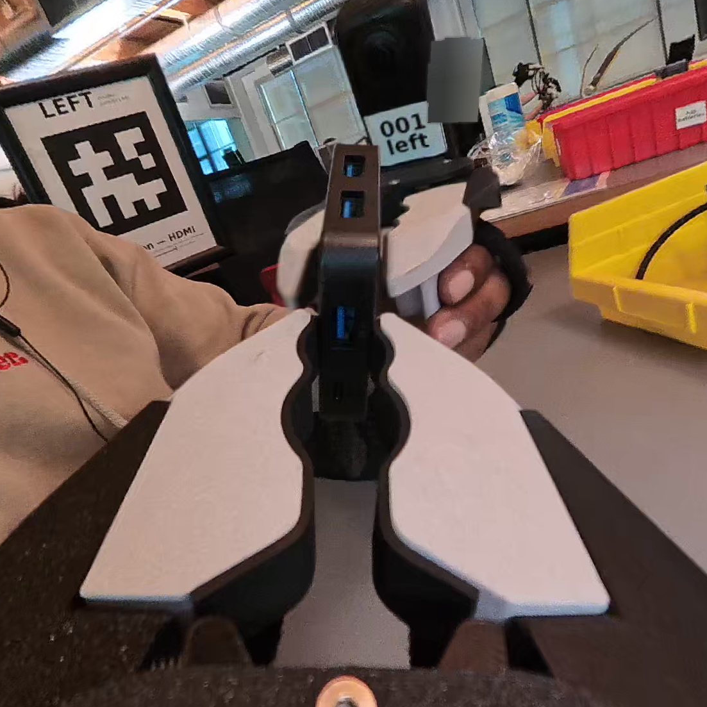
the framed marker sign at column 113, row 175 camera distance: 746 millimeters.
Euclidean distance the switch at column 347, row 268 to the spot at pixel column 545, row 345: 407 millimeters.
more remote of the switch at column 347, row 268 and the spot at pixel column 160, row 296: The spot at pixel column 160, row 296.
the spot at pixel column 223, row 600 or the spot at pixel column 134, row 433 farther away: The spot at pixel column 134, row 433.
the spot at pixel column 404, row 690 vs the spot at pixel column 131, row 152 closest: The spot at pixel column 404, row 690.
